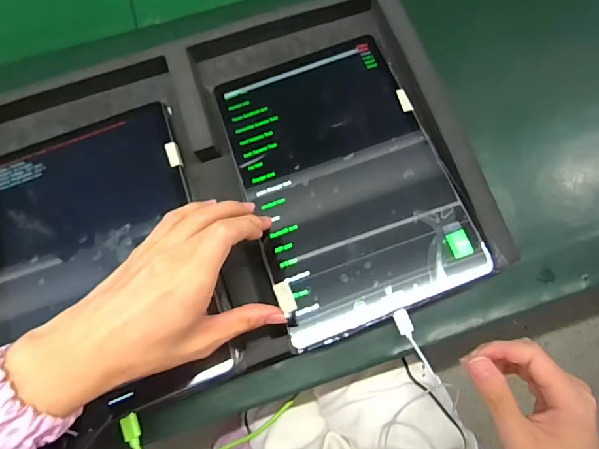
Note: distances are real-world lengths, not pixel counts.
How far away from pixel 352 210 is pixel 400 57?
0.16 metres

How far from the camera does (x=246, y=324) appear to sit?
0.28 metres

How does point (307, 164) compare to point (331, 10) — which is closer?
point (307, 164)

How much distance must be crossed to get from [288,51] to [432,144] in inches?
6.88

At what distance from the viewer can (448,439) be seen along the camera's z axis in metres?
0.42

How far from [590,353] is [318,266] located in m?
0.99

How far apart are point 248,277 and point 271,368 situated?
3.18 inches

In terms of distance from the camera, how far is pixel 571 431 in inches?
9.51

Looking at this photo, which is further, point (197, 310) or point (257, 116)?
point (257, 116)

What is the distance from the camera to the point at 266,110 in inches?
14.91

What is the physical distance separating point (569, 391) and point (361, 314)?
0.470 ft

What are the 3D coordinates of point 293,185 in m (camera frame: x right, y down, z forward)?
(-0.004, -0.035, 0.353)

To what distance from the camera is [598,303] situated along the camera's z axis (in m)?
0.96

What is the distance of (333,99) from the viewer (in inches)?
14.35

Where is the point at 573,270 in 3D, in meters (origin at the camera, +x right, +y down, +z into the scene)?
(0.244, 0.041, 0.339)

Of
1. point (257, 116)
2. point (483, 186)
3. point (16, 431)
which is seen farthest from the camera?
point (257, 116)

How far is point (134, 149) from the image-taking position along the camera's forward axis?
1.235 ft

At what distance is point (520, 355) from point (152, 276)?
241 millimetres

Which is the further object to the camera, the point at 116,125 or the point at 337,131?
the point at 116,125

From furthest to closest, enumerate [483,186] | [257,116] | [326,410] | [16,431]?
[326,410]
[257,116]
[483,186]
[16,431]

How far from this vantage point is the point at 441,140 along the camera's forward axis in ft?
1.12

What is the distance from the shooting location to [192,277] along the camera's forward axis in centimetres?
24.9

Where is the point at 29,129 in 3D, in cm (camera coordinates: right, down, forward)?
(-25.1, -9.2, 40.9)
